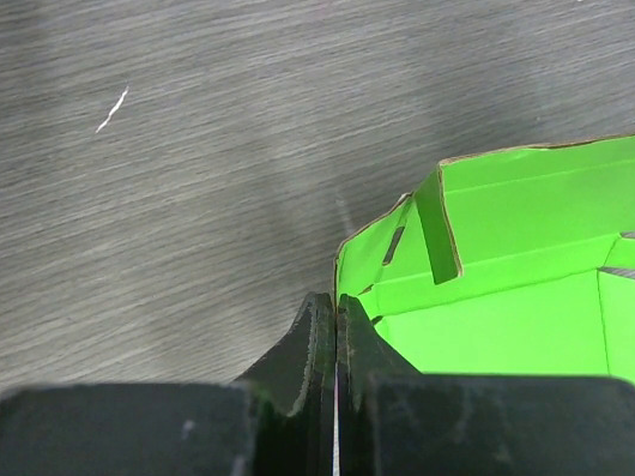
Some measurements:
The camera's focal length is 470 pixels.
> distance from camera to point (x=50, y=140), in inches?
Roughly 8.8 in
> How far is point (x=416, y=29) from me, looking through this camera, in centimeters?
Roughly 24.6 cm
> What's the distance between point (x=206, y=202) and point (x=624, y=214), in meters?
Roughly 0.184 m
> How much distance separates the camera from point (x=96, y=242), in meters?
Roughly 0.221 m
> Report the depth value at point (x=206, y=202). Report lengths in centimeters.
Roughly 22.8 cm
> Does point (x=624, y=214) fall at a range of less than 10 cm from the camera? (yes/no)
No
